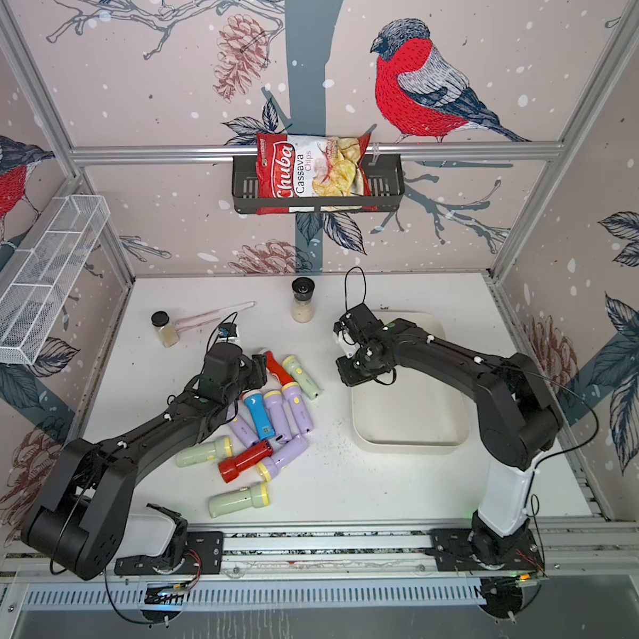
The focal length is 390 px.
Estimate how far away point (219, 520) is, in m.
0.791
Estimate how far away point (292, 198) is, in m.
0.900
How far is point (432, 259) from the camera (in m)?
1.253
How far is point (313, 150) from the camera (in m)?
0.875
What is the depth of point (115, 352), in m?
1.065
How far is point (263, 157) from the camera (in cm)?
88.8
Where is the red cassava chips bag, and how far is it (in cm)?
(288, 164), 88.4 cm
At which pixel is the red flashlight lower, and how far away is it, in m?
(229, 469), 0.817 m
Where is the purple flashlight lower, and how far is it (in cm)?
(283, 455), 83.9 cm
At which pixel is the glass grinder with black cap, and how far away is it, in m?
(303, 310), 1.084 m
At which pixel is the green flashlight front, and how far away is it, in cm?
(257, 494), 78.1 cm
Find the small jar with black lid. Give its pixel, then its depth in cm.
(168, 333), 101.9 cm
